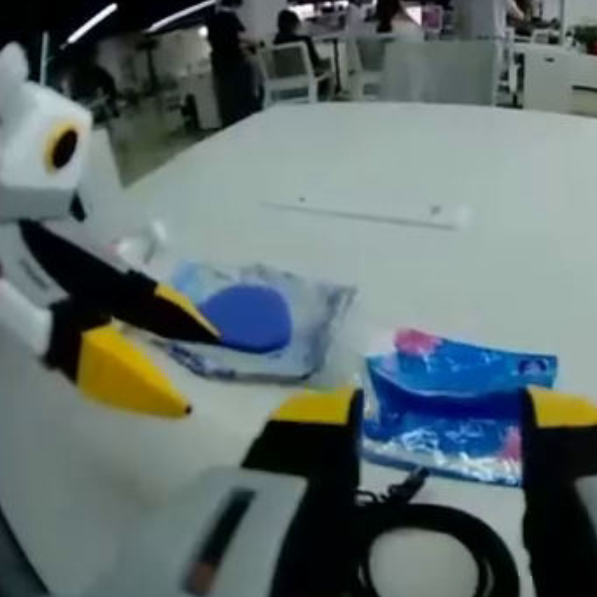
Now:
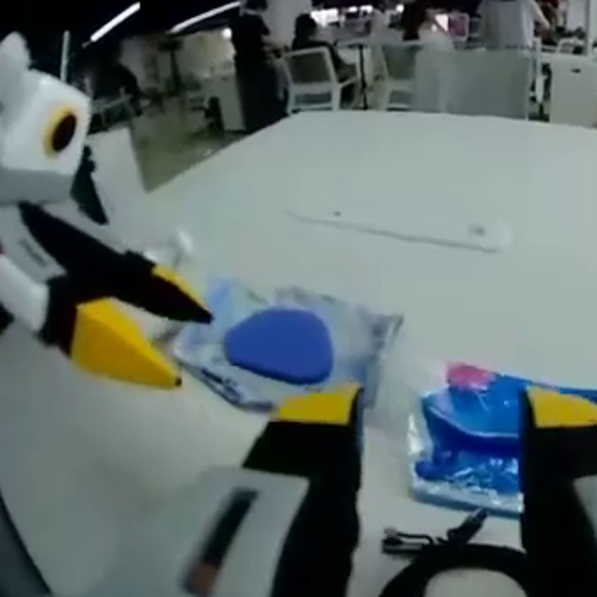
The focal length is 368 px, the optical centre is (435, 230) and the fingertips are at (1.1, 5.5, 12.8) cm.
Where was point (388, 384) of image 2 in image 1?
[337, 349]
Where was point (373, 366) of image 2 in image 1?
[325, 333]
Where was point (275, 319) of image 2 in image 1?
[239, 295]
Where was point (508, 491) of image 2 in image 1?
[452, 451]
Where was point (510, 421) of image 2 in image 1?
[454, 383]
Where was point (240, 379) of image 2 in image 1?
[207, 353]
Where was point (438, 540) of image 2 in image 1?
[381, 497]
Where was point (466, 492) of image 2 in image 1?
[411, 452]
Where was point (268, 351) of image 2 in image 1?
[231, 324]
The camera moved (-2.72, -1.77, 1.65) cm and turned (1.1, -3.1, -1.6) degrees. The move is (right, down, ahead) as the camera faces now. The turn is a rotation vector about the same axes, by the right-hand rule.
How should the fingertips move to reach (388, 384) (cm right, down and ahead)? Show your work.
In image 1: (337, 349)
Lens distortion: too large to triangulate
Estimated depth ≈ 27.2 cm
Right of the camera ≈ -3.8 cm
Down from the camera ≈ 12.3 cm
From the fingertips = (right, down, depth) − fingertips = (-3.8, 12.3, 27.2) − (1.1, 5.5, 12.8) = (-4.9, 6.8, 14.4) cm
Between the fingers? no
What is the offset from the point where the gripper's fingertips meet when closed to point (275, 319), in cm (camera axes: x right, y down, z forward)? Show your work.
In image 1: (239, 295)
Lens distortion: noticeable, but triangulation still works here
Without the rotation = (239, 295) rotated by (-1.1, 3.1, 1.6) degrees = (261, 295)
Shift in y = 295 − 319 = -24 px
Pixels from centre = 295 − 230 = 65 px
Depth = (focal length × move down − pixels from centre × move ahead) ÷ shift = (368 × (-1.77) − 65 × 1.65) ÷ (-24) = (-651.36 − 107.25) ÷ (-24) = -758.61 ÷ (-24) = 31.6 cm
Right of the camera ≈ -15.1 cm
Down from the camera ≈ 8.4 cm
From the fingertips = (right, down, depth) − fingertips = (-15.1, 8.4, 31.6) − (1.1, 5.5, 12.8) = (-16.2, 2.9, 18.8) cm
Between the fingers? no
